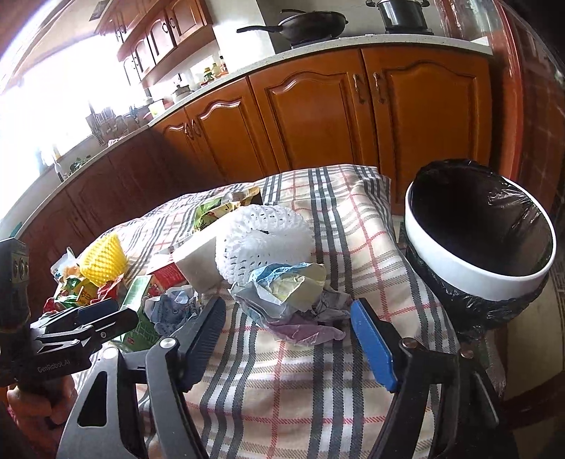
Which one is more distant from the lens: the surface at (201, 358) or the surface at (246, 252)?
the surface at (246, 252)
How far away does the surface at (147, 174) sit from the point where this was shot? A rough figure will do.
1.10m
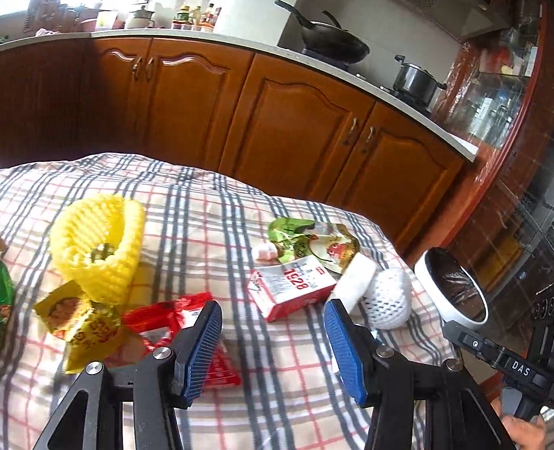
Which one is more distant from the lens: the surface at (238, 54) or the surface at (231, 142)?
the surface at (231, 142)
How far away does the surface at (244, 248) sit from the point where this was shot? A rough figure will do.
0.28m
